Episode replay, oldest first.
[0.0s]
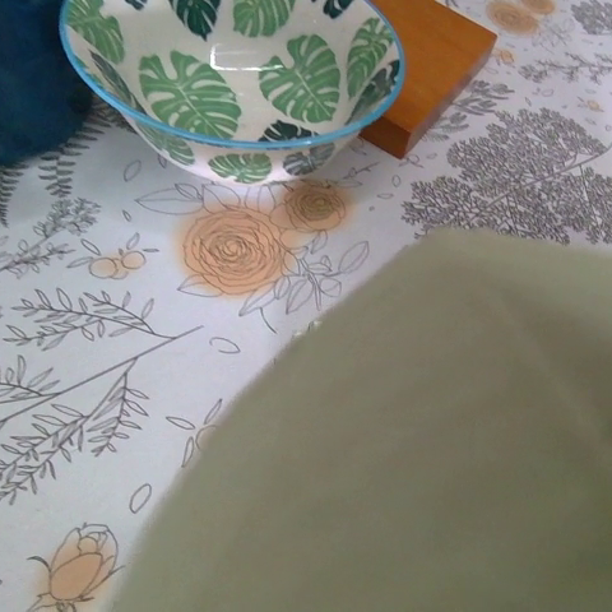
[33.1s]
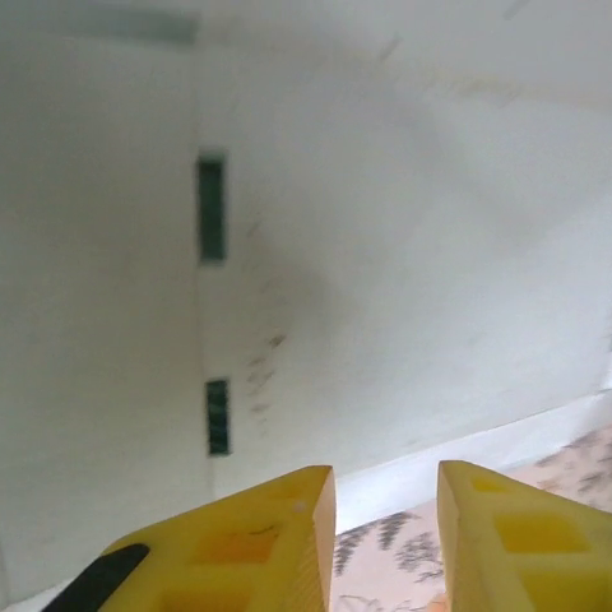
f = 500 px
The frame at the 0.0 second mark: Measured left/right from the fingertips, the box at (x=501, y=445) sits 0.046 m right.
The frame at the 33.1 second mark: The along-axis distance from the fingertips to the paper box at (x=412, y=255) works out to 0.066 m.
